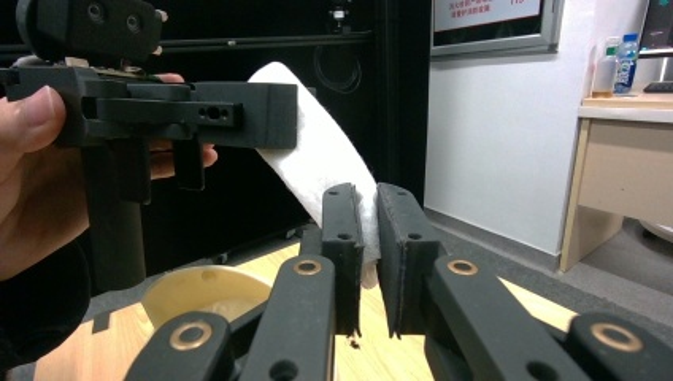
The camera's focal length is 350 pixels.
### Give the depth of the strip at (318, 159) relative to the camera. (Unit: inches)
4.5 inches

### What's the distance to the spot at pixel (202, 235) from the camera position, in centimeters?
145.6 centimeters

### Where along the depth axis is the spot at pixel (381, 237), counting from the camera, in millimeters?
97 millimeters

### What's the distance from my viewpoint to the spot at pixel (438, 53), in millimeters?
1706 millimeters

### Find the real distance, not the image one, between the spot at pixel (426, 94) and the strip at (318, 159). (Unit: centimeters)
158.4 centimeters

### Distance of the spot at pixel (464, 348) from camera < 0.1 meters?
yes

